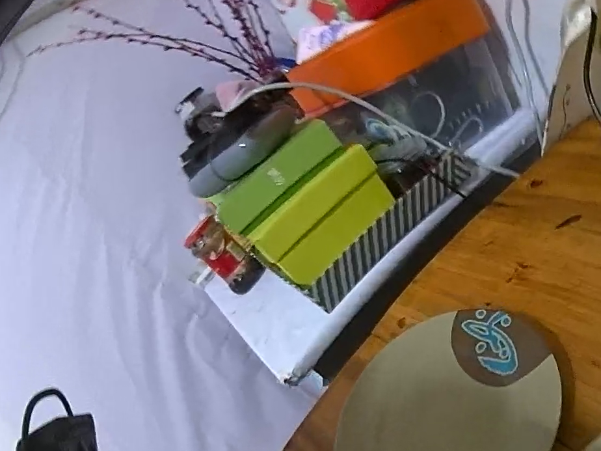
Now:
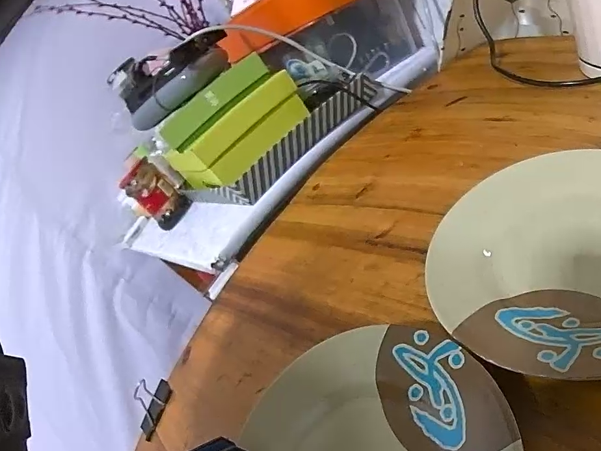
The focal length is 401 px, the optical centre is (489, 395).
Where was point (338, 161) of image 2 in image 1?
[429, 287]
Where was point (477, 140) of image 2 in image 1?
[598, 312]
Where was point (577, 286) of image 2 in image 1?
out of view
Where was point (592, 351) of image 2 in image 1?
out of view
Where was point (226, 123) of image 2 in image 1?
[294, 212]
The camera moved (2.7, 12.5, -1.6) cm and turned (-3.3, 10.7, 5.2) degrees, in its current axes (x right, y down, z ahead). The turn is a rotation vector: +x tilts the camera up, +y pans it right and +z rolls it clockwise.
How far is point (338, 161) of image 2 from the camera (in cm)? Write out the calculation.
Match in image 1: (429, 287)
Lens distortion: too large to triangulate
Estimated depth: about 32.0 cm
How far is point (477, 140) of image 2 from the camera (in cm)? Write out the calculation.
Match in image 1: (598, 312)
Lens distortion: too large to triangulate
Estimated depth: about 26.4 cm
